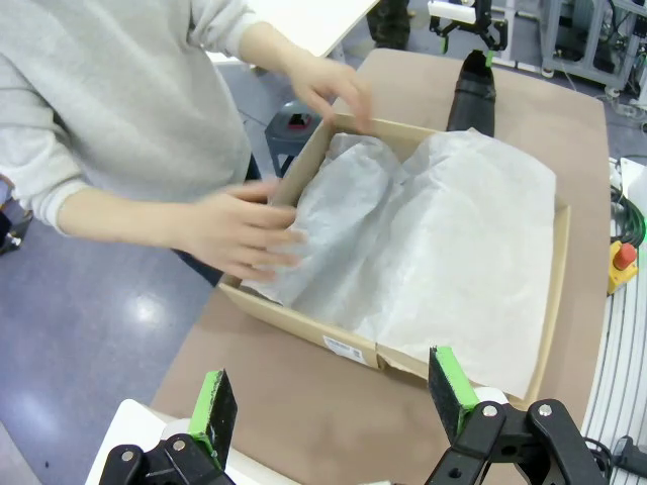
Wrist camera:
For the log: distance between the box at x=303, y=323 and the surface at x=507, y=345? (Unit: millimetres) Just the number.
256

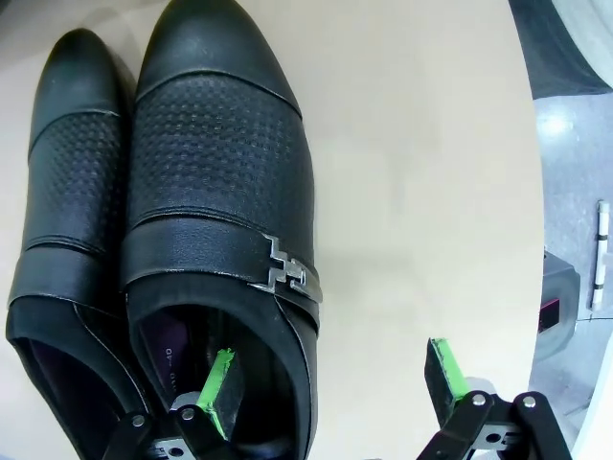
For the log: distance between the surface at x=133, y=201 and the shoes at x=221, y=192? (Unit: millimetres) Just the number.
39

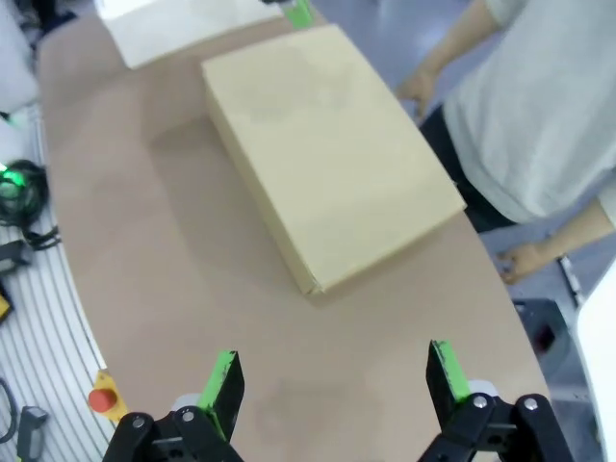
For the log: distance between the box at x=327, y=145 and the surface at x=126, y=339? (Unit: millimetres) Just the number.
374

